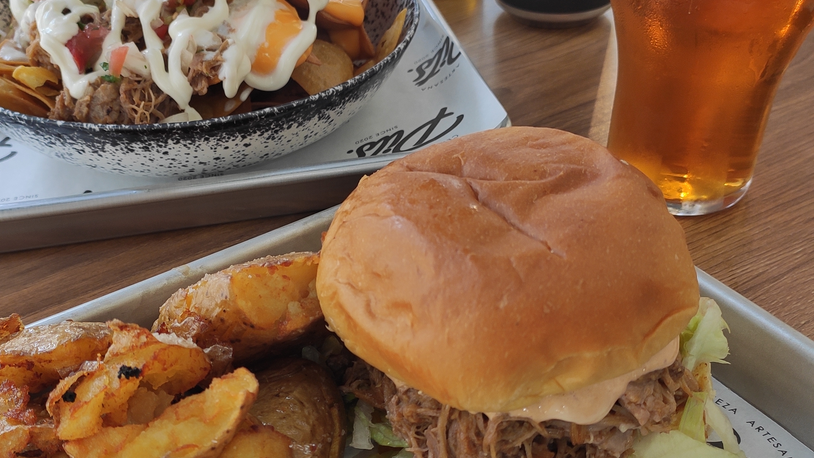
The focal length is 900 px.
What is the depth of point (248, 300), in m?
0.276
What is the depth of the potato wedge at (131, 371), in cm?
25.3
